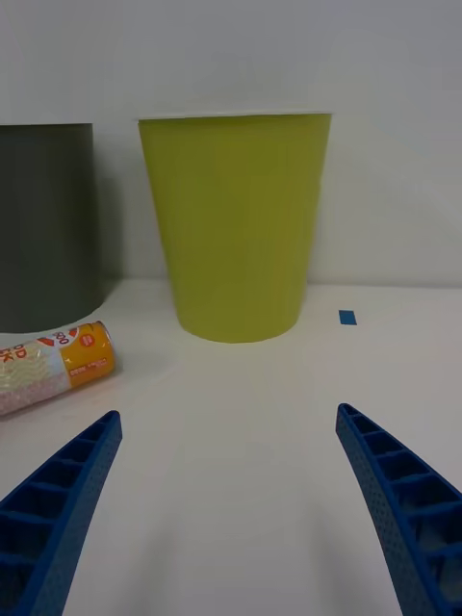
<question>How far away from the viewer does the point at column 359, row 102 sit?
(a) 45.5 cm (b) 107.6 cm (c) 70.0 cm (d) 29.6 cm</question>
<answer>(a) 45.5 cm</answer>
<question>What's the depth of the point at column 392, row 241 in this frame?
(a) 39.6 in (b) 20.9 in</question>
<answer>(b) 20.9 in</answer>
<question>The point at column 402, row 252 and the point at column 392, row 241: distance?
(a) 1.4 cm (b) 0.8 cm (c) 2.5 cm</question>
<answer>(c) 2.5 cm</answer>
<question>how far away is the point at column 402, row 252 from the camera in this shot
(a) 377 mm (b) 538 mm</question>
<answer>(b) 538 mm</answer>
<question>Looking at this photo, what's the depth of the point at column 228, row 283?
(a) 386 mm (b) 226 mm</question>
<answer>(a) 386 mm</answer>
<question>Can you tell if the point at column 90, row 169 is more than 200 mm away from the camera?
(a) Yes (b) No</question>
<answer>(a) Yes</answer>
